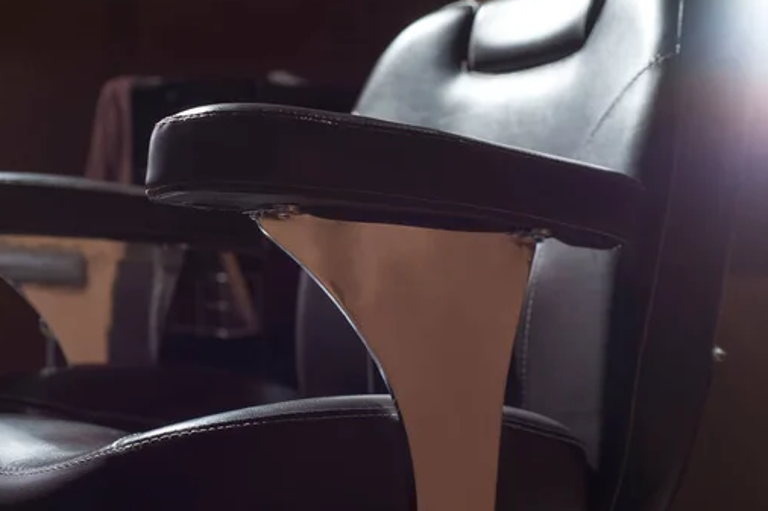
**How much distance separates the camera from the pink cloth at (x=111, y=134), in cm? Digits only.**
245.0

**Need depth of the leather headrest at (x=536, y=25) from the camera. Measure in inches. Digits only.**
62.5

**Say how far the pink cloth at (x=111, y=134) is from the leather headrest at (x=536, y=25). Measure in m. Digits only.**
1.051

